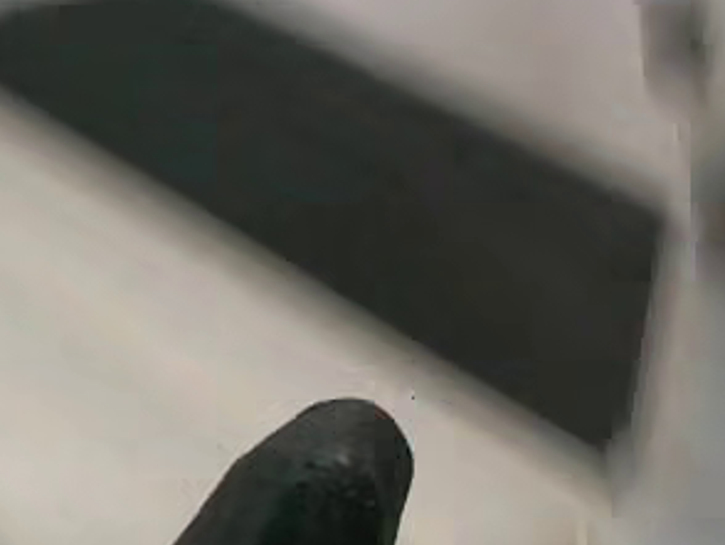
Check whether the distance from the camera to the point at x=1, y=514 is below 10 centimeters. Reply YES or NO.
NO
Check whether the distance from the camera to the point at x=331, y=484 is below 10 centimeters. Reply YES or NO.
YES
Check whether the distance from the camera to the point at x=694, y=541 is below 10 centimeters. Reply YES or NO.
NO
